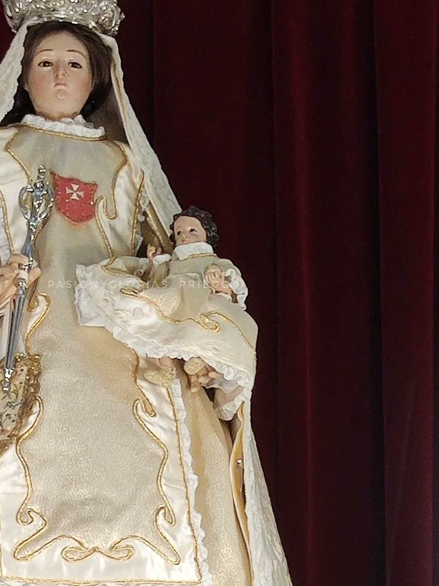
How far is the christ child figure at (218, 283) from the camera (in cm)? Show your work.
Endpoints: (181, 210), (203, 387)
True size ≈ 30.4 cm
Apparent size = √((203 − 181)² + (387 − 210)²) = 178 px
Focal length ≈ 2130 px
Distance from the camera = focal length × true size ÷ apparent size = 2130 × 30.4 ÷ 178 = 363.8 cm
